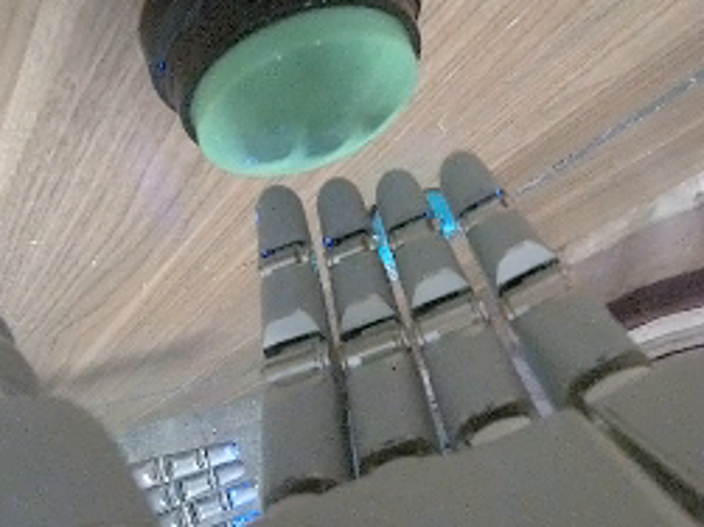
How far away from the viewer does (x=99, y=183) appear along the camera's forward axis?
263mm

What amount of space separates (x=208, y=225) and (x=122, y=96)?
128 millimetres

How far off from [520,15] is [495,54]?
23 millimetres

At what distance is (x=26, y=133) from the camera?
0.216 m

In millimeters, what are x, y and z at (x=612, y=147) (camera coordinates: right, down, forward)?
(184, -74, 452)

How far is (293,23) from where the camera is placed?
0.164 metres

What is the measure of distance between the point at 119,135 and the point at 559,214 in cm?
44.7

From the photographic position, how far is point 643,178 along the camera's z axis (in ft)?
1.866

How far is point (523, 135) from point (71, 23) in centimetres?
26.2

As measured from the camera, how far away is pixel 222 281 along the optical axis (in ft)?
1.436

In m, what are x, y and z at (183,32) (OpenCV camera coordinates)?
(-0.044, -0.055, 0.171)

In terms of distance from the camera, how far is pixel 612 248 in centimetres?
68.0

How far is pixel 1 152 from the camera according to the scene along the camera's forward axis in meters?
0.222

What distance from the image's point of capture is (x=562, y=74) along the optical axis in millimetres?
315

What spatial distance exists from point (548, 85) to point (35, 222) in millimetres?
249

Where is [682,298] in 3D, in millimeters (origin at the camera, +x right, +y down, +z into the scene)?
(326, 34, 620)

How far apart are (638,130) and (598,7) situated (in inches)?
7.51

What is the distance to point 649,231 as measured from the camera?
65.4 cm
